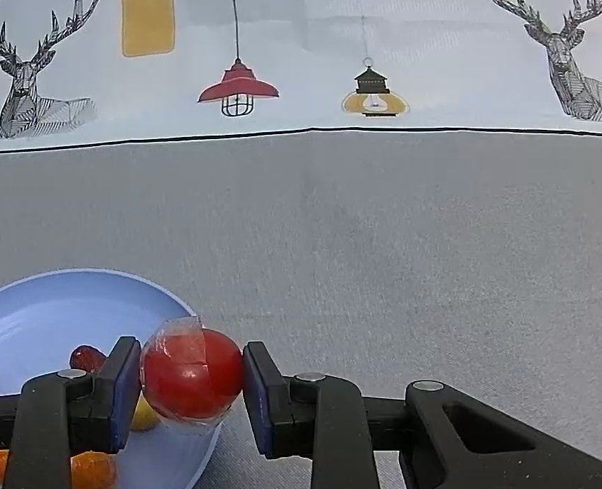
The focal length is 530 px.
<question>At what distance from the camera does point (422, 479) appear? Tell me briefly.</question>
<answer>Along the camera's viewing axis, point (422, 479) is 8.0 centimetres out.</answer>
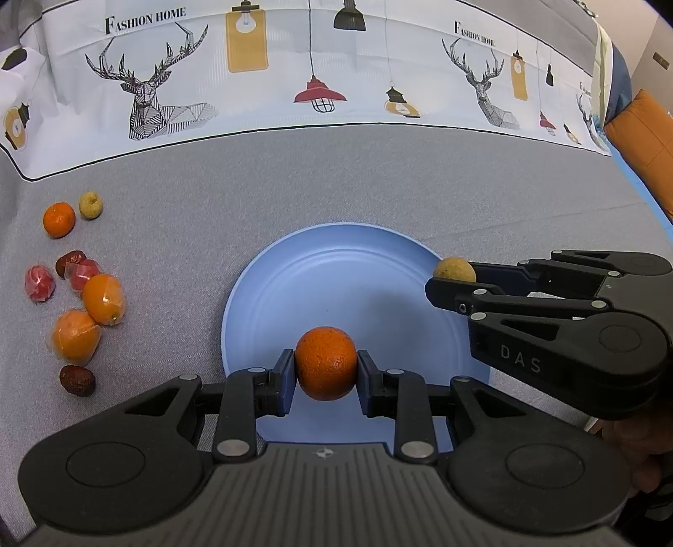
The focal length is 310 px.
<question>At what distance from the camera does point (391, 251) appear? Tell me briefly.</question>
<answer>Along the camera's viewing axis, point (391, 251) is 27.0 centimetres out.</answer>
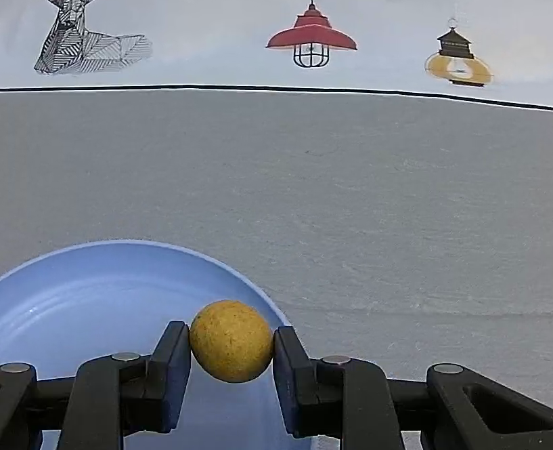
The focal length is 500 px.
<question>At what distance from the camera does point (455, 143) appear? Tell me briefly.</question>
<answer>Along the camera's viewing axis, point (455, 143) is 36.2 centimetres out.</answer>
